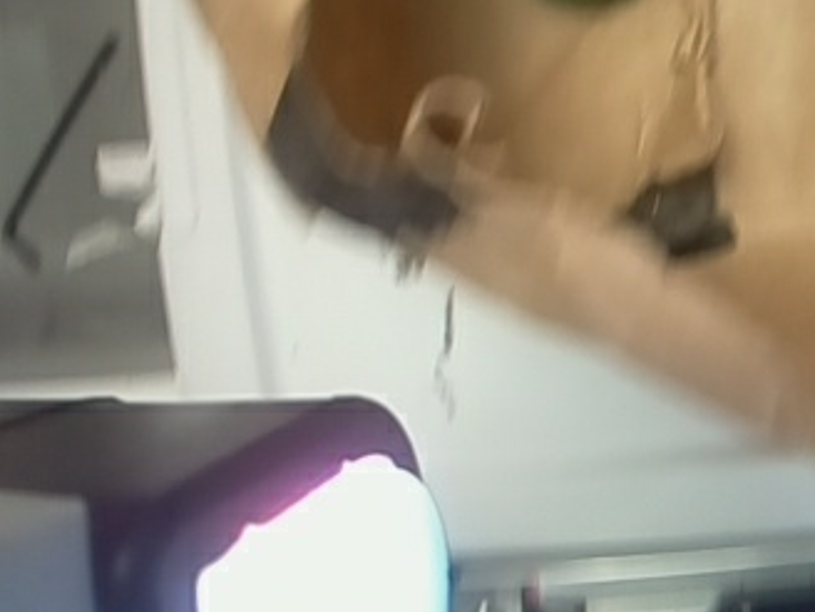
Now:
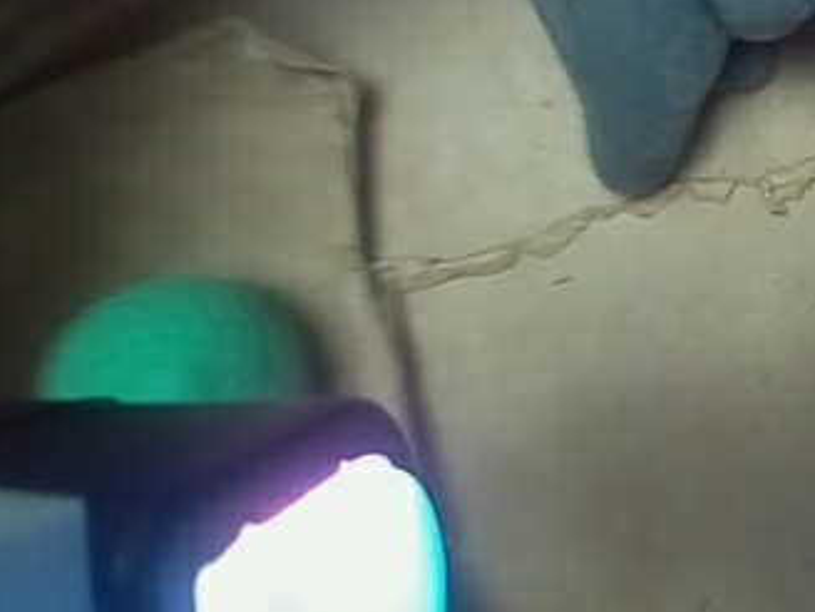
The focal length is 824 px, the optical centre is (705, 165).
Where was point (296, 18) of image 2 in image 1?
out of view
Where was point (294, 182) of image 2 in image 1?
out of view
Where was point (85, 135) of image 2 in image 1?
out of view
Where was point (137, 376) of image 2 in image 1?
out of view
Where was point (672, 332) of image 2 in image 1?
out of view
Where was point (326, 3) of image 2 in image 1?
out of view
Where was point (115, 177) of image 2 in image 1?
out of view
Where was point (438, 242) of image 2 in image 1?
out of view
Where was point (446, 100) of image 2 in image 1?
out of view
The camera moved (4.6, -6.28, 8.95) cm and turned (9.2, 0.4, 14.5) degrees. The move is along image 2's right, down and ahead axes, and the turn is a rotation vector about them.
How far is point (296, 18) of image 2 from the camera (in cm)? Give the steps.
In image 1: out of view, so can't triangulate
Depth ≈ 17.2 cm
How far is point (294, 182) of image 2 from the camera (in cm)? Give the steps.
In image 1: out of view, so can't triangulate
Depth ≈ 16.7 cm
